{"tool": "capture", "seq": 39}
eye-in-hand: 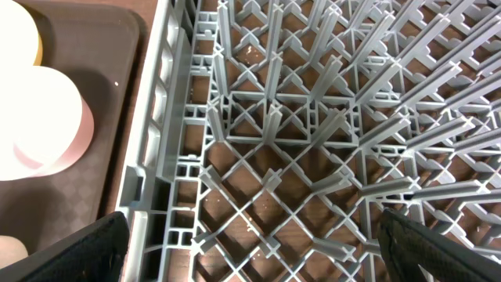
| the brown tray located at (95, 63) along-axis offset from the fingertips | 10 inches |
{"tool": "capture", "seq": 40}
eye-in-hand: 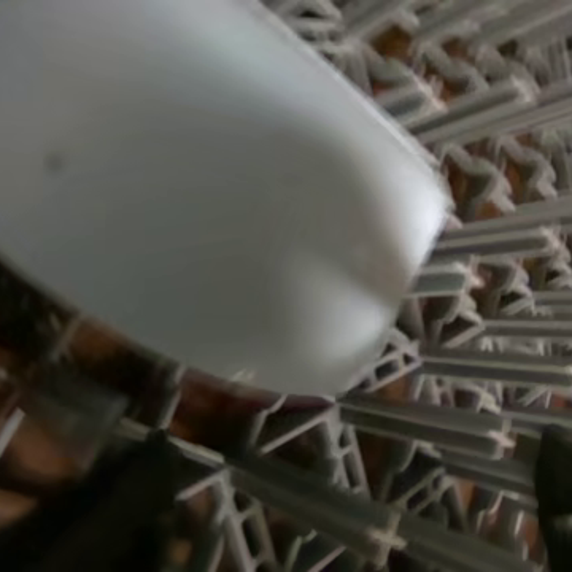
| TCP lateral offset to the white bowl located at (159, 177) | 1 inch left |
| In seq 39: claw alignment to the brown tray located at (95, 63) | 8 inches left and 1 inch up |
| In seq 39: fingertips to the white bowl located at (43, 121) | 12 inches |
